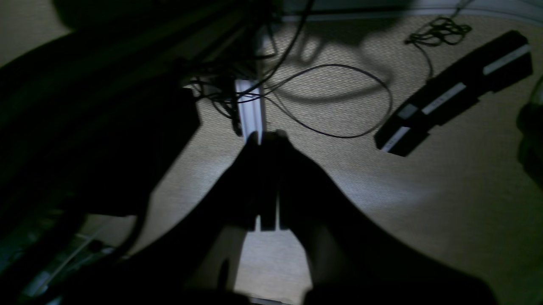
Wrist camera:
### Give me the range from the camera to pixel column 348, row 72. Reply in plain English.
Along the camera's viewing axis, pixel column 348, row 72 is 570 mm out.

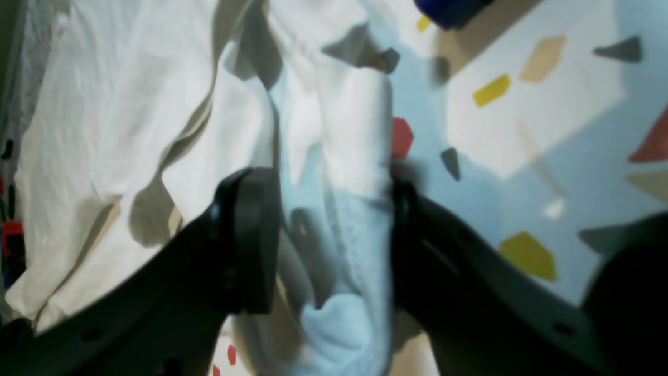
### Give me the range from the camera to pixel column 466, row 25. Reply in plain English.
Along the camera's viewing axis, pixel column 466, row 25 is 101 mm out.

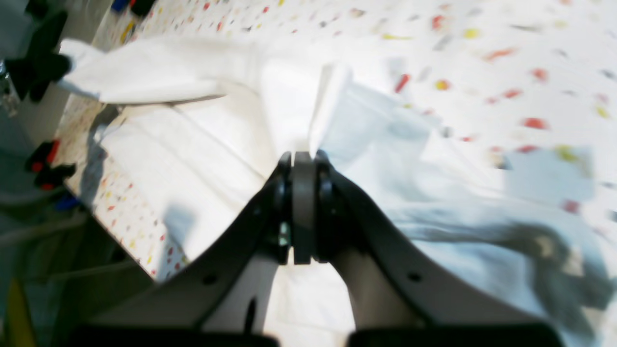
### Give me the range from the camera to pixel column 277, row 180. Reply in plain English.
Along the camera's viewing axis, pixel column 277, row 180 is 96 mm out.

